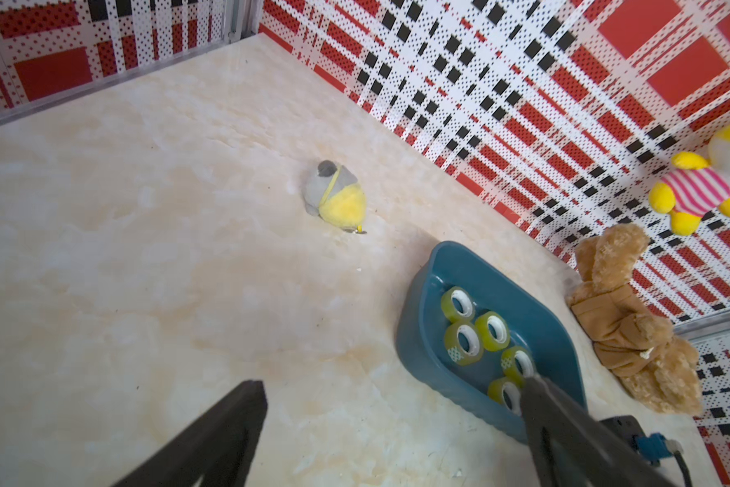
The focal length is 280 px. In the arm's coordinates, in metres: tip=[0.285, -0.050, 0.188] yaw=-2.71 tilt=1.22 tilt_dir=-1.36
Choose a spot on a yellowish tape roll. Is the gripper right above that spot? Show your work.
Yellowish tape roll: at (496, 341)
Spot straight below the gripper: (271, 443)
Error right in the image ~ 0.259 m
Error up in the image ~ 0.115 m
Image right, in the arm's axes = (cos(yaw), sin(yaw)) = (cos(-2.71), sin(-2.71)) = (-0.908, -0.418)
Image up, in the arm's axes = (-sin(yaw), cos(yaw)) = (0.418, -0.908)
Move = error right * image right + error up * image up = 0.259 * (-0.908, -0.418) + 0.115 * (0.418, -0.908) = (-0.187, -0.213) m
New position = tip + move = (0.285, -0.050) + (-0.187, -0.213) = (0.098, -0.263) m
Length of the move = sqrt((-0.187)**2 + (-0.213)**2) = 0.283 m
Lined up (within 0.02 m)? 0.283 >= 0.02, so no
